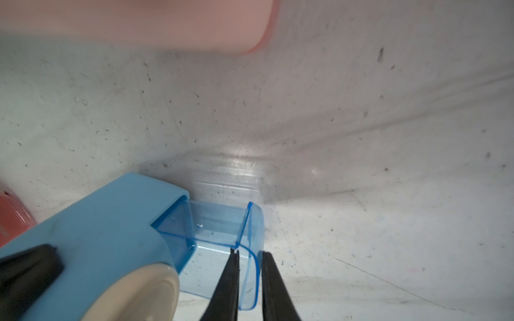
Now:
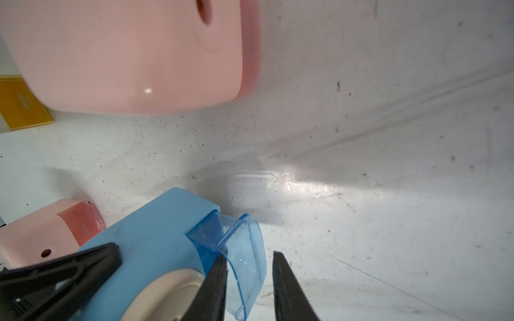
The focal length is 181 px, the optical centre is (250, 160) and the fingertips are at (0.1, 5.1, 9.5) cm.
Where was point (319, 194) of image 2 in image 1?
[328, 190]
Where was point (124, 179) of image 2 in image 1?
[59, 163]
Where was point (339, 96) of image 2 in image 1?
[378, 68]
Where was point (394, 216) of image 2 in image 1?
[407, 215]
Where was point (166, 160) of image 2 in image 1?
[124, 140]
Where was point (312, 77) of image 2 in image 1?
[351, 36]
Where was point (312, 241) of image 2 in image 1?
[310, 240]
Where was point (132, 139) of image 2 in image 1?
[69, 107]
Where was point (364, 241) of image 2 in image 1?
[368, 240]
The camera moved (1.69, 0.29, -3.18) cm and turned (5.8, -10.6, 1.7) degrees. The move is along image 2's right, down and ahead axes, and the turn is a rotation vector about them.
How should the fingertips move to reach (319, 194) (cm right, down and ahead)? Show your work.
In image 1: (328, 190)
Lens distortion: small
Without the rotation = (328, 190) rotated by (-5.8, 10.6, -1.7) degrees = (376, 210)
Disparity in x = 376 - 319 = 57 px
Pixels from centre = 376 - 250 = 126 px
Depth = (focal length * move right - pixels from centre * move ahead) / disparity = (181 * 1.69 - 126 * (-3.18)) / 57 = (305.89 - (-400.68)) / 57 = 706.57 / 57 = 12.4 cm
Right of the camera = (x - centre x) * depth / focal length = (319 - 250) * 12.4 / 181 = 4.7 cm
Down from the camera = (y - centre y) * depth / focal length = (194 - 160) * 12.4 / 181 = 2.3 cm
From the fingertips = (right, down, depth) - fingertips = (4.7, 2.3, 12.4) - (0.1, 5.1, 9.5) = (4.6, -2.8, 2.9) cm
Is that point where the fingertips would close? no
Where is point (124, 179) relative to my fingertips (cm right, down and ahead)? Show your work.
In image 1: (59, 163)
Lens distortion: small
Without the rotation = (59, 163) rotated by (-5.8, 10.6, -1.7) degrees = (118, 184)
Disparity in x = 118 - 124 = -6 px, too small to triangulate
Estimated depth ≈ 19.5 cm
Right of the camera ≈ -13.7 cm
Down from the camera ≈ 1.9 cm
From the fingertips = (right, down, depth) - fingertips = (-13.7, 1.9, 19.5) - (0.1, 5.1, 9.5) = (-13.8, -3.2, 10.0) cm
Is that point where the fingertips would close? no
